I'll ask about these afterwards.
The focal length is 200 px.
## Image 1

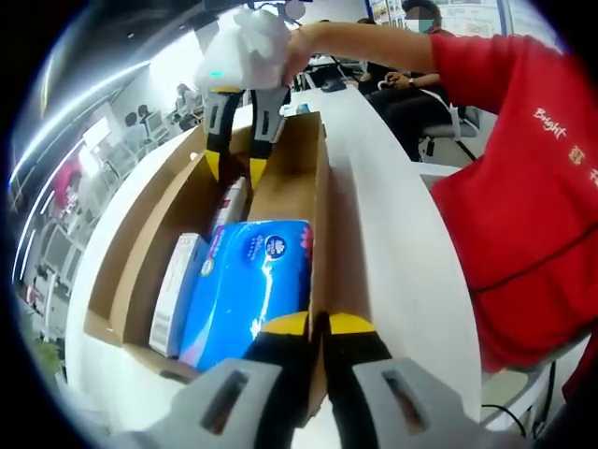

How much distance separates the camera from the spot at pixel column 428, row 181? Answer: About 0.371 m.
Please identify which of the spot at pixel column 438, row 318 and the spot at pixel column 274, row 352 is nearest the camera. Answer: Pretty sure it's the spot at pixel column 274, row 352.
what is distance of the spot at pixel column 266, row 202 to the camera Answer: That's 0.268 m.
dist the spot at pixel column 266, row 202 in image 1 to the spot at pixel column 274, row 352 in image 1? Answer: roughly 0.223 m
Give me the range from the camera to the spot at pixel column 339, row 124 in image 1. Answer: About 0.392 m.
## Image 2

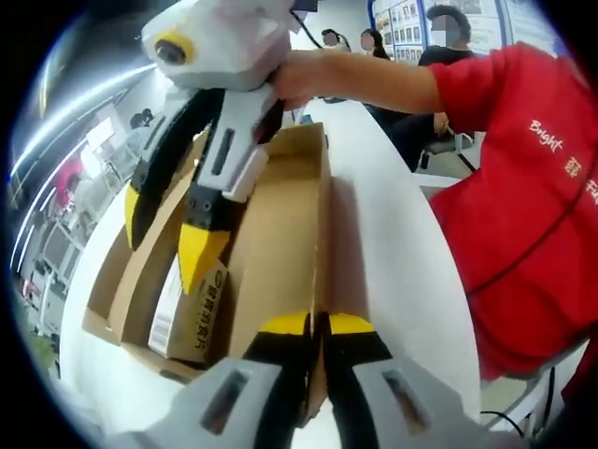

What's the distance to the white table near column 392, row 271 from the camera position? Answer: It's 0.191 m away.
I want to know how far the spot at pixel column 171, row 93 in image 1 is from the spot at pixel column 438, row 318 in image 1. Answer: I'd say 4.469 m.
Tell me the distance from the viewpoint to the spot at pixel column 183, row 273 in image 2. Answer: The camera is 0.101 m from the spot at pixel column 183, row 273 in image 2.
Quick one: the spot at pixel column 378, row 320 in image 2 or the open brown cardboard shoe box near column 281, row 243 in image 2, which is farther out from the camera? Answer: the open brown cardboard shoe box near column 281, row 243 in image 2
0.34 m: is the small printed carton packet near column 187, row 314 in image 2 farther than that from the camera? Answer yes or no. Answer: no
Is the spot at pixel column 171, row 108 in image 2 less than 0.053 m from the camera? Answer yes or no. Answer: no
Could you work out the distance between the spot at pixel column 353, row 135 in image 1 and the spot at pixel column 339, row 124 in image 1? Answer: Just about 0.071 m.
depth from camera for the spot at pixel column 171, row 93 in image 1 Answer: It's about 2.419 m away.
